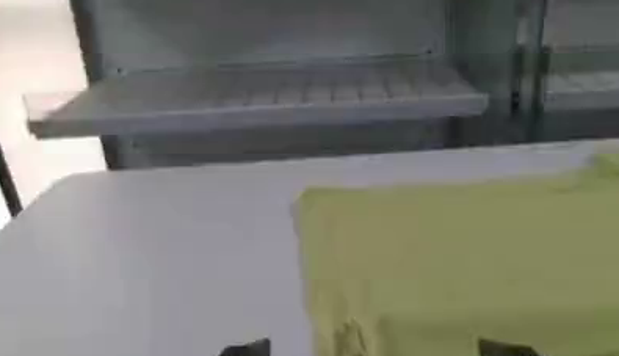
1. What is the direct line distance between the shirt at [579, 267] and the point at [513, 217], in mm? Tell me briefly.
Approximately 79 mm.
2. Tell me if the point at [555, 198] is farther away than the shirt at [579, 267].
yes
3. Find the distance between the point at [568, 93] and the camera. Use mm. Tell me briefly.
Its depth is about 973 mm.
